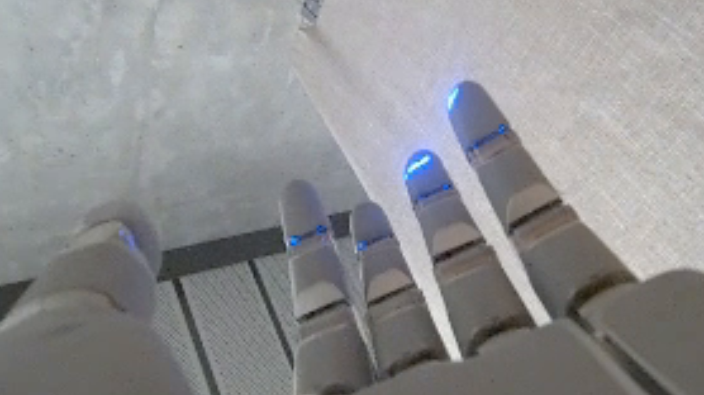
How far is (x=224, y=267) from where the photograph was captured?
1.444 metres

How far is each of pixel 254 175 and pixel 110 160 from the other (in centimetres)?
32.7

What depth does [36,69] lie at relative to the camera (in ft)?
2.989

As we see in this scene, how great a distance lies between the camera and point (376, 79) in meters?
0.775

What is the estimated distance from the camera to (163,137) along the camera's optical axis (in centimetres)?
112.8

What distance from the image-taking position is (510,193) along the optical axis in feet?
0.426

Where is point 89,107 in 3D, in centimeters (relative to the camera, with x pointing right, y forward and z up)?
(-43.4, 100.2, 13.6)

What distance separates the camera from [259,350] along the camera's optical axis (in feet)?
4.499

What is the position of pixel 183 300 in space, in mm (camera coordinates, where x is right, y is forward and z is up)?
(-389, 1368, -225)

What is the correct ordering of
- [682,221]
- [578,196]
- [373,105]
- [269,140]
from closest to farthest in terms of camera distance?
[682,221]
[578,196]
[373,105]
[269,140]

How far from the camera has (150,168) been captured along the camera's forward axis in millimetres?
1179

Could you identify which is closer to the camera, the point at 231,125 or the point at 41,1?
the point at 41,1

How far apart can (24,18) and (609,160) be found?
79.5cm

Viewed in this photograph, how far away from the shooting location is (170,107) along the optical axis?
1.082 meters

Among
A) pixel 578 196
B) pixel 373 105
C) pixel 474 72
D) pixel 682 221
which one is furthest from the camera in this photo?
pixel 373 105

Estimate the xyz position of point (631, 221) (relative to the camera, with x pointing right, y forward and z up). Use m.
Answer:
(0.236, 0.457, -0.019)

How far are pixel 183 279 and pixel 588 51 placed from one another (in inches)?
44.56

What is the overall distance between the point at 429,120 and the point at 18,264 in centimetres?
95.9

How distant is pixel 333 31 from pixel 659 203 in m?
0.557

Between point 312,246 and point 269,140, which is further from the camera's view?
point 269,140

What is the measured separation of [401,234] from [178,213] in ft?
2.448

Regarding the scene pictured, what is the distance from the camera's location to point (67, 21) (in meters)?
0.874

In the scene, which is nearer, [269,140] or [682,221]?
[682,221]
